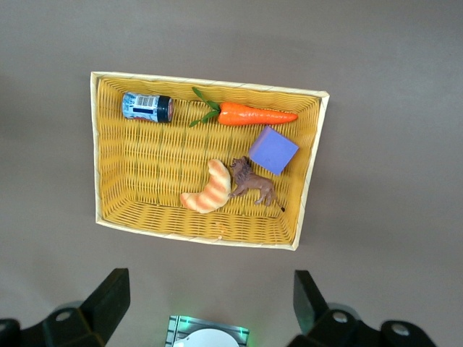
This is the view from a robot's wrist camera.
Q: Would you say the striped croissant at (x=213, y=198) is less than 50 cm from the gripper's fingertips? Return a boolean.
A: True
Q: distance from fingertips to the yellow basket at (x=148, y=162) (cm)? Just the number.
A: 42
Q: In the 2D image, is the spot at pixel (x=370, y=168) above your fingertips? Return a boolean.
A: True
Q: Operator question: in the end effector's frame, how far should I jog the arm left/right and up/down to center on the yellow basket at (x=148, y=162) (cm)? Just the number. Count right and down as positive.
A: [-15, -4]
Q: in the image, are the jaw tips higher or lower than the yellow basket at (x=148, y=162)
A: Lower
